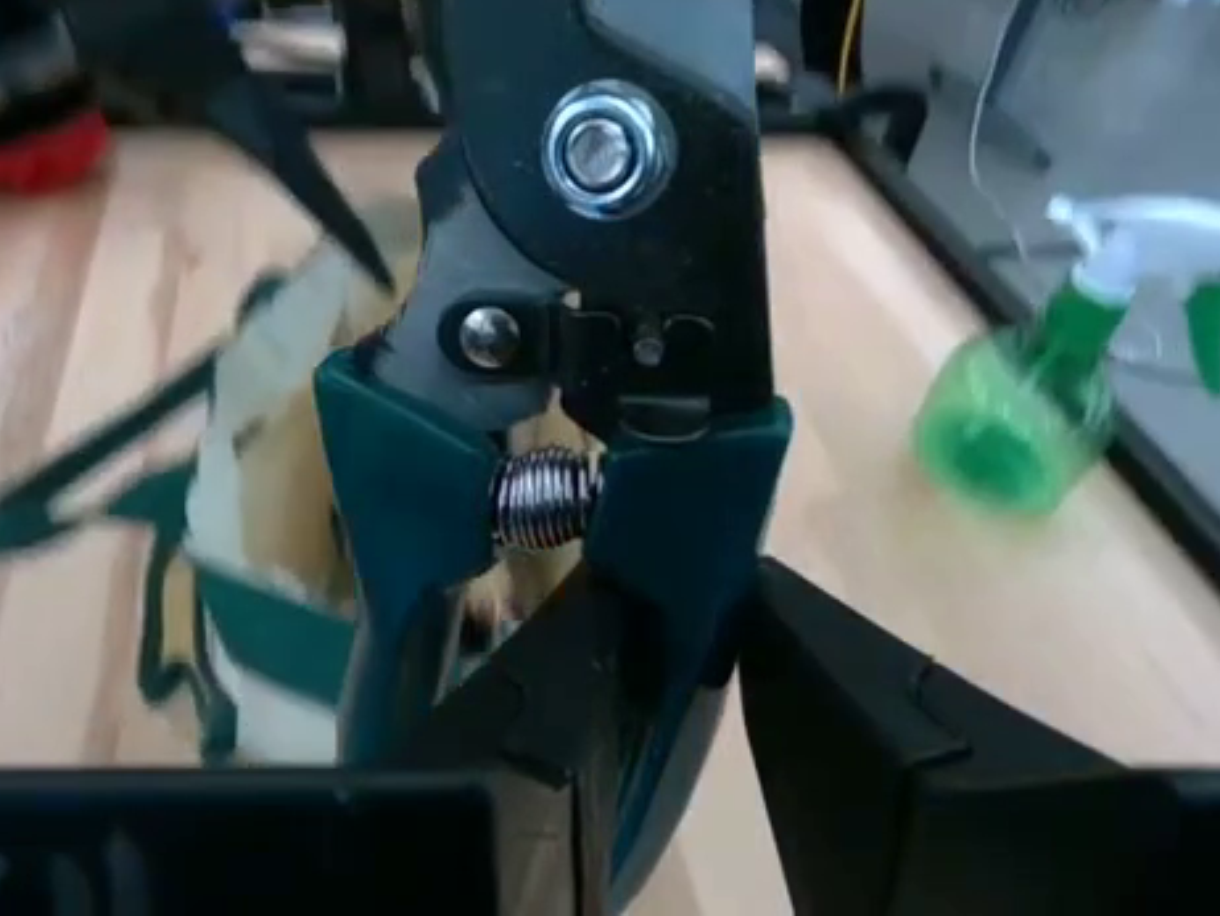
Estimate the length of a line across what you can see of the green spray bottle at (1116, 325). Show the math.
Actual size ≈ 16.1 cm
Edges: (998, 506), (1198, 202)
Size in the image = √((1198 - 998)² + (506 - 202)²) = 364 px
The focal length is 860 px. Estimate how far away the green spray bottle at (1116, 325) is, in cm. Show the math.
Depth = focal length · actual size / size in the image = 860 · 16.1 / 364 = 38.0 cm
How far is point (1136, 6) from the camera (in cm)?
402.9
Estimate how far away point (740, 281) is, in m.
0.09
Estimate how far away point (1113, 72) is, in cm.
338.1
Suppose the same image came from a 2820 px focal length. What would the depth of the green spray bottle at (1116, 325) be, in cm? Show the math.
Depth = focal length · actual size / size in the image = 2820 · 16.1 / 364 = 124.7 cm
